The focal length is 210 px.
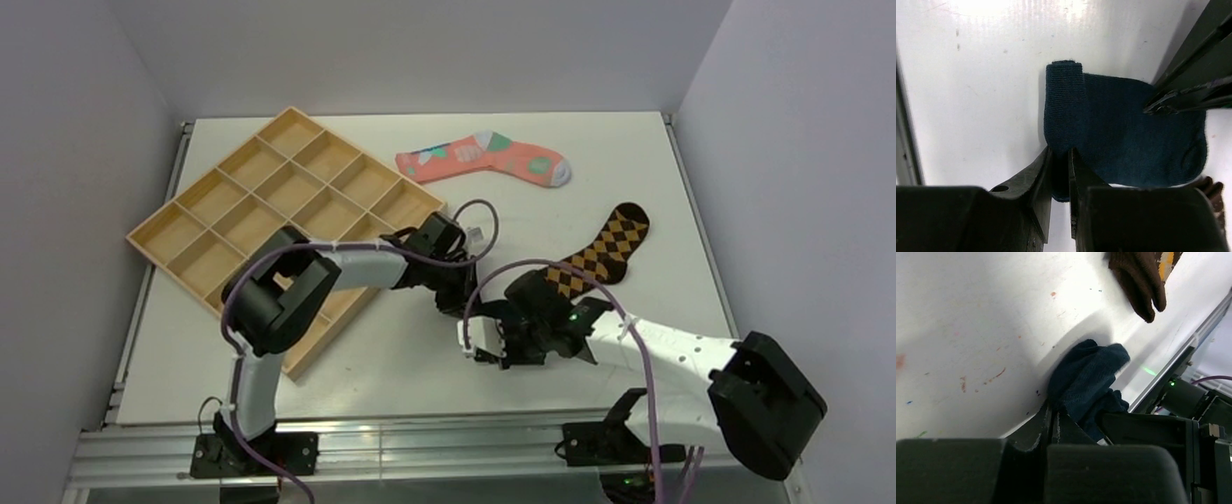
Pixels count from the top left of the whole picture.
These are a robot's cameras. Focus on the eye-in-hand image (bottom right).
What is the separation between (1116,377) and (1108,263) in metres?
0.122

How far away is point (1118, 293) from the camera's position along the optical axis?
0.144 meters

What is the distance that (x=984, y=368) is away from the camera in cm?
9.8

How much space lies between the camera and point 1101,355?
5.65 inches

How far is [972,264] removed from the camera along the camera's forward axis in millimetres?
73

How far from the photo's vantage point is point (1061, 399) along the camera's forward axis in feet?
0.447

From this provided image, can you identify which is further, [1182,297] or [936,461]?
[1182,297]

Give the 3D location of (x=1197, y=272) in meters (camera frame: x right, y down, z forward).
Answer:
(0.156, -0.124, 0.236)

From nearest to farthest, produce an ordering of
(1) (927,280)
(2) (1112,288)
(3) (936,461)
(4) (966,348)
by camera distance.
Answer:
(3) (936,461) < (1) (927,280) < (4) (966,348) < (2) (1112,288)

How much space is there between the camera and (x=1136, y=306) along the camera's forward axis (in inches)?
5.82

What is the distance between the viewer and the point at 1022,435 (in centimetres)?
8.2

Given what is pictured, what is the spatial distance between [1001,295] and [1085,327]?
6.5 centimetres

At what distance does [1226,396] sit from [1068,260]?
0.339 meters

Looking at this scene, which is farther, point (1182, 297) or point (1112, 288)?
point (1182, 297)

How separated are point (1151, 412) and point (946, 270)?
1.325ft

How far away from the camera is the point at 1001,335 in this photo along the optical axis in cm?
9.6

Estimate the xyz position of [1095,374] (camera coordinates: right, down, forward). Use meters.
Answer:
(0.023, -0.003, 0.144)
